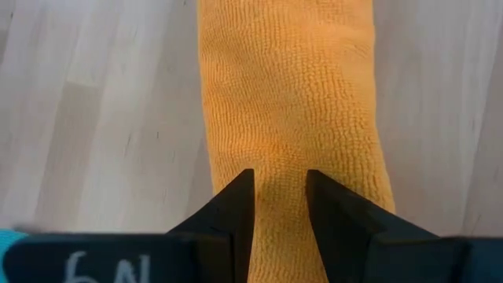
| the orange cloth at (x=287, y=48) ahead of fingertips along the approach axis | 3 cm. |
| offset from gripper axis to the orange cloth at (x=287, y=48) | Right 1 cm, then up 6 cm. |
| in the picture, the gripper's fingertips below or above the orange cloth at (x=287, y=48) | Below. |
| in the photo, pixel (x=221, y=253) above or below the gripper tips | Below. |
